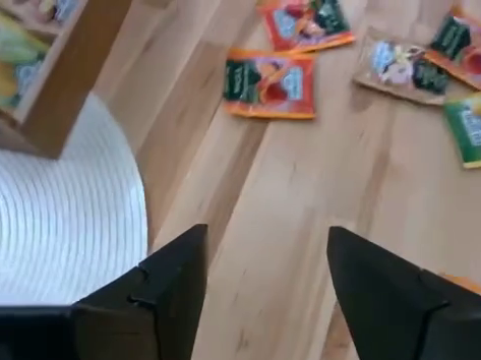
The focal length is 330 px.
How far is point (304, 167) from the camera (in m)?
0.255
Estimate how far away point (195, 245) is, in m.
0.086
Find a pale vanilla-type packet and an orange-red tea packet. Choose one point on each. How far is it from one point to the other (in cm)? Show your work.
Pale vanilla-type packet: at (395, 71), depth ≈ 27.9 cm
Orange-red tea packet: at (269, 76), depth ≈ 27.7 cm
Offset in the image plane ≈ 10.7 cm
Depth offset = 27.9 - 27.7 = 0.2 cm
Straight-line distance = √(offset in the image plane² + depth offset²) = √(10.7² + 0.2²) = 10.7 cm
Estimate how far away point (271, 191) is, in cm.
24.8
